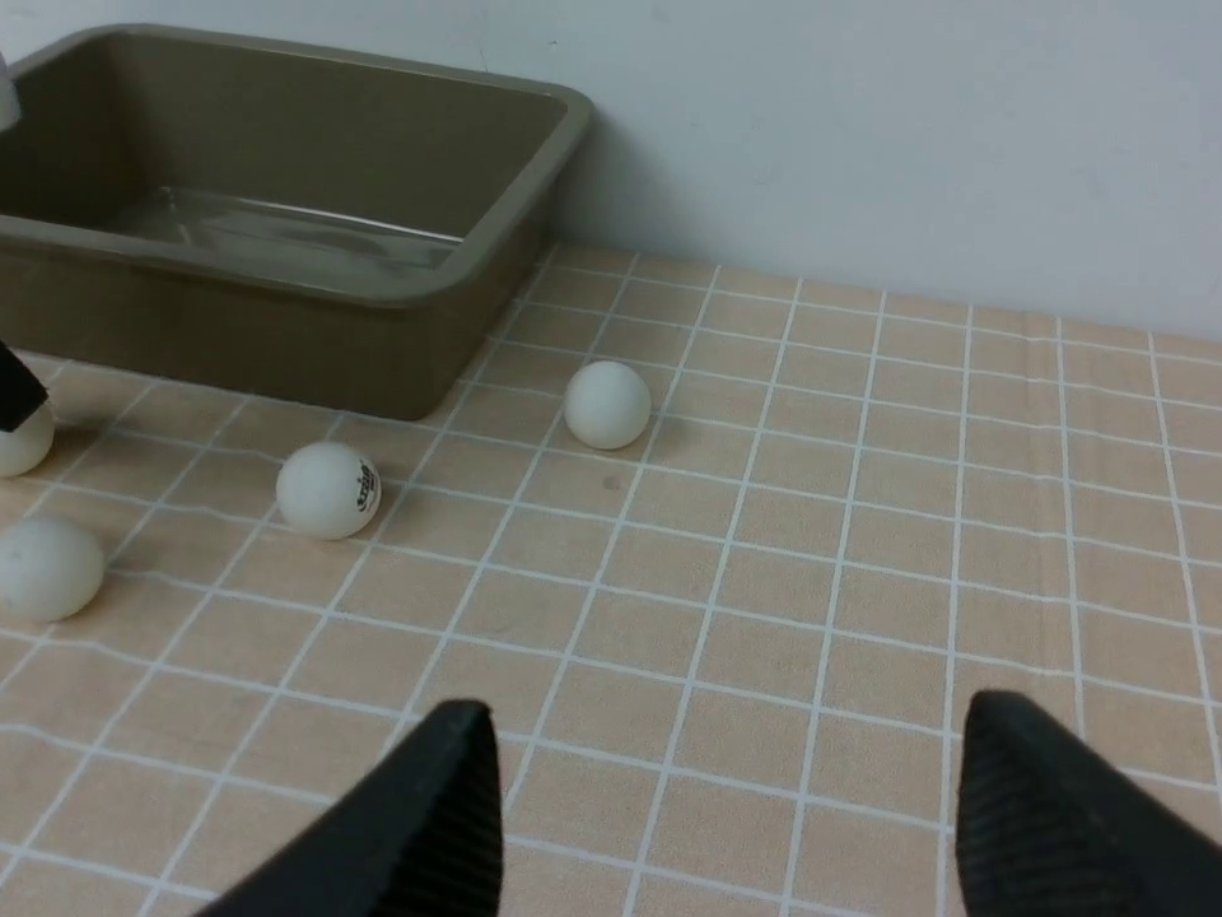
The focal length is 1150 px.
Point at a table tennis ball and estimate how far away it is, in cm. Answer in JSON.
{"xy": [43, 555], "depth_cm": 42.8}
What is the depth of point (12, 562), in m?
0.425
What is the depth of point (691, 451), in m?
0.535
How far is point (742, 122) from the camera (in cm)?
61.2
